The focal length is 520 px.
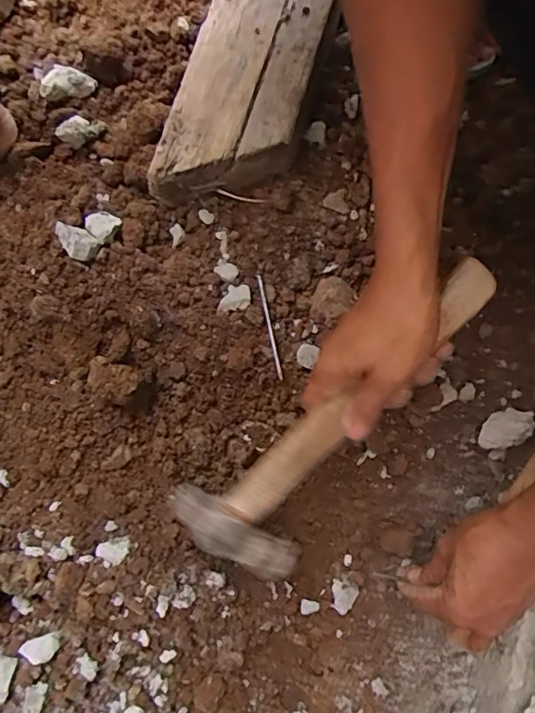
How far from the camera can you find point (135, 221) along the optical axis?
50.2cm

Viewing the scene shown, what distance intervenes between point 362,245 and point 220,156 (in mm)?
159

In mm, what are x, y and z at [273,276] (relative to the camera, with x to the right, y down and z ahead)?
(6, -74, 486)

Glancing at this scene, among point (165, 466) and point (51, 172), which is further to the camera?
point (51, 172)

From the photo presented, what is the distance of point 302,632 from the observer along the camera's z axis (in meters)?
0.49

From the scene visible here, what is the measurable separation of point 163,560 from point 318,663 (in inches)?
7.11

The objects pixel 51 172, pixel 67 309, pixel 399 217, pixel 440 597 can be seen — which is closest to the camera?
pixel 399 217

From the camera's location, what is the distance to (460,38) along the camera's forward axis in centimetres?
29.9

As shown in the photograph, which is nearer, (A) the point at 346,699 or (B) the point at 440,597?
(B) the point at 440,597

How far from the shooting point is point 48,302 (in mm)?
454

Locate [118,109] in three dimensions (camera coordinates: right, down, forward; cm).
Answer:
(-16.1, -26.8, 56.8)

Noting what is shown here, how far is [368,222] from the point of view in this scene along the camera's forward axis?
0.51 m

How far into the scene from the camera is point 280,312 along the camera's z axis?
48.0 centimetres

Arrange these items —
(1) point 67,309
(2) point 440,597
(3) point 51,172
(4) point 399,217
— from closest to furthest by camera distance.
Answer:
1. (4) point 399,217
2. (2) point 440,597
3. (1) point 67,309
4. (3) point 51,172

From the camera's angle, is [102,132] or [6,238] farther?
[102,132]

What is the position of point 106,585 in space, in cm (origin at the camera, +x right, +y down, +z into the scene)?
(-12.8, 18.3, 41.9)

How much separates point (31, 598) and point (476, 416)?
432mm

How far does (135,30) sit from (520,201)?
44.8 centimetres

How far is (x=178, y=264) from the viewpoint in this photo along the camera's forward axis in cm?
49.1

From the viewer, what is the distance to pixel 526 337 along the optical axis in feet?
1.59

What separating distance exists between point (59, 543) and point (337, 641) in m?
0.27

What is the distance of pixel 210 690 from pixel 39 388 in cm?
29.2

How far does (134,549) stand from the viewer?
1.427ft
